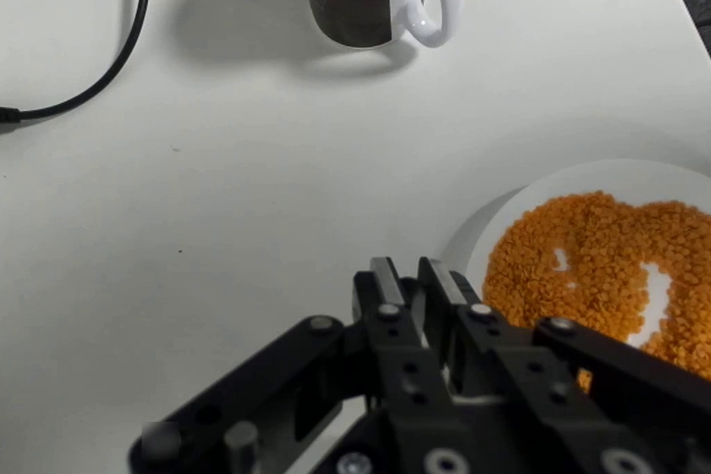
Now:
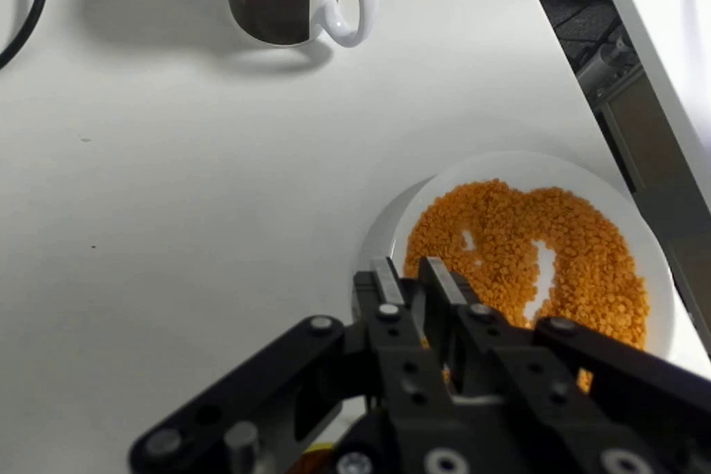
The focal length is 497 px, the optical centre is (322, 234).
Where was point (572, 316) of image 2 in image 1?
[685, 353]
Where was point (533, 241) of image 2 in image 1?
[643, 264]
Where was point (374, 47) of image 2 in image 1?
[462, 44]
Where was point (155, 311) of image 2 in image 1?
[232, 318]
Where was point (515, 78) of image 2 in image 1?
[632, 71]
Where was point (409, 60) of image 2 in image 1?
[503, 56]
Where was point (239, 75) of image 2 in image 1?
[319, 81]
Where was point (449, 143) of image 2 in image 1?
[546, 148]
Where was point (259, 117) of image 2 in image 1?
[338, 124]
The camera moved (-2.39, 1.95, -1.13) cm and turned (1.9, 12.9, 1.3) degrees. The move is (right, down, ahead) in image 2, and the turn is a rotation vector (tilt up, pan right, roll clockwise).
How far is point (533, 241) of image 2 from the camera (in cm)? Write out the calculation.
Match in image 1: (643, 264)
Lens distortion: small
With the camera's turn undone = (643, 264) rotated by (-1.9, -12.9, -1.3) degrees = (504, 271)
Shift in y = 271 − 241 = 30 px
Pixels from centre = 271 − 234 = 37 px
Depth = (focal length × move down − pixels from centre × move ahead) / shift = (497 × 1.95 − 37 × (-1.13)) / 30 = (969.15 − (-41.81)) / 30 = 1010.96 / 30 = 33.7 cm
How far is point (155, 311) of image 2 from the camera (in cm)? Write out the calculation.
Match in image 1: (232, 318)
Lens distortion: small
With the camera's turn undone = (232, 318) rotated by (-1.9, -12.9, -1.3) degrees = (111, 345)
Shift in x = 111 − 155 = -44 px
Pixels from centre = 111 − 322 = -211 px
Depth = (focal length × move right − pixels from centre × move ahead) / shift = (497 × (-2.39) − (-211) × (-1.13)) / (-44) = (-1187.83 − 238.43) / (-44) = -1426.26 / (-44) = 32.4 cm
